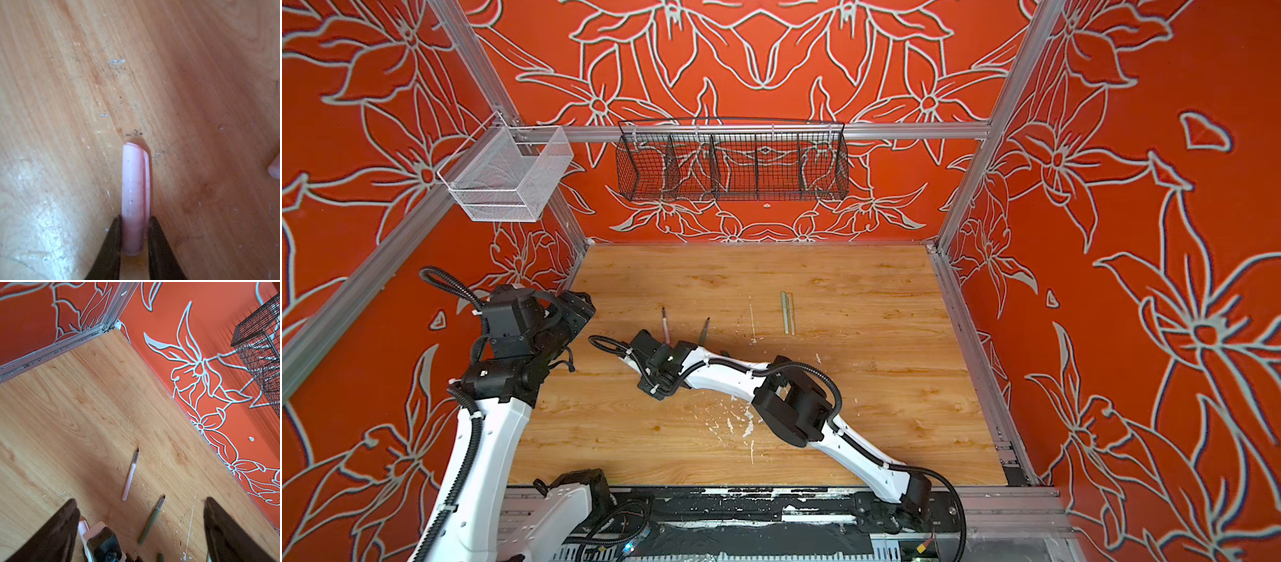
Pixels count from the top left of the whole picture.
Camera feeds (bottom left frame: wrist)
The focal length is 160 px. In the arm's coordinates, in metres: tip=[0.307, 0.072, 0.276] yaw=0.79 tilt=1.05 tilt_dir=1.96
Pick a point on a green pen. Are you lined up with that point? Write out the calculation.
Green pen: at (150, 521)
Where the gripper would land if lowered vertically: (55, 503)
Error right in the image ~ 0.218 m
Error up in the image ~ -0.041 m
Image right, in the arm's axes = (cos(yaw), sin(yaw)) = (cos(0.79), sin(0.79)) = (0.704, 0.710)
Image up, in the arm's axes = (-sin(yaw), cos(yaw)) = (-0.710, 0.704)
Move = error right * image right + error up * image up = 0.218 * (0.704, 0.710) + (-0.041) * (-0.710, 0.704) = (0.183, 0.126) m
Goal = tip + move = (0.307, 0.072) + (0.183, 0.126) = (0.490, 0.198) m
Length of the move = sqrt(0.183**2 + 0.126**2) = 0.222 m
Lined up (within 0.02 m)? 0.222 >= 0.02, so no
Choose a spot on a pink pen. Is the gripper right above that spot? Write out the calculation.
Pink pen: at (130, 478)
Where the gripper would land if lowered vertically: (55, 503)
Error right in the image ~ 0.154 m
Error up in the image ~ 0.048 m
Image right, in the arm's axes = (cos(yaw), sin(yaw)) = (cos(0.79), sin(0.79)) = (0.704, 0.710)
Image up, in the arm's axes = (-sin(yaw), cos(yaw)) = (-0.710, 0.704)
Move = error right * image right + error up * image up = 0.154 * (0.704, 0.710) + 0.048 * (-0.710, 0.704) = (0.074, 0.143) m
Goal = tip + move = (0.307, 0.072) + (0.074, 0.143) = (0.381, 0.215) m
Length of the move = sqrt(0.074**2 + 0.143**2) = 0.161 m
Lined up (within 0.02 m)? 0.161 >= 0.02, so no
